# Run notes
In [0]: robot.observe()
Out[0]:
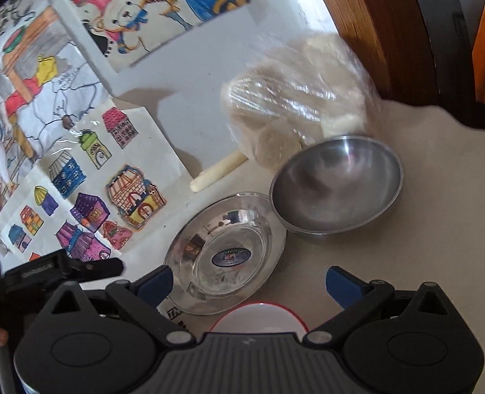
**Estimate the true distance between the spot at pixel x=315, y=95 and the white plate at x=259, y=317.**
roughly 22.5 centimetres

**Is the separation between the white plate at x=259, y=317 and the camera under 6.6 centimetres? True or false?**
false

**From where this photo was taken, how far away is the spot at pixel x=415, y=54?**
roughly 31.6 centimetres

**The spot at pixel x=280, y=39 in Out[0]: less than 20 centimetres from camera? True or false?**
false

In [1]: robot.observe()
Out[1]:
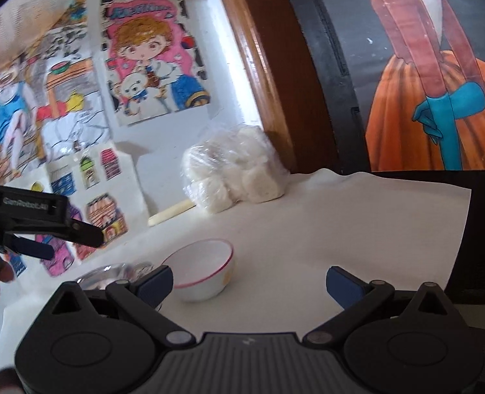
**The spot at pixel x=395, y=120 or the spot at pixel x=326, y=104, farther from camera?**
the spot at pixel x=326, y=104

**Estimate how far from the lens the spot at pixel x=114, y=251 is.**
roughly 42.5 centimetres

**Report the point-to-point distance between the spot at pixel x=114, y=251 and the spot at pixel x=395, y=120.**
roughly 78.8 centimetres

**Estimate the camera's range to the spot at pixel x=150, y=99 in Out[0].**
roughly 32.3 centimetres

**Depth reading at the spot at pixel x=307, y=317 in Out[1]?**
roughly 17.0 centimetres

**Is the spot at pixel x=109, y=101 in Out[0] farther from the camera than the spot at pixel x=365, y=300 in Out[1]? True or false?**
true

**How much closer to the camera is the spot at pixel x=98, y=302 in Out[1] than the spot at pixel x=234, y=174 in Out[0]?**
30.3 centimetres

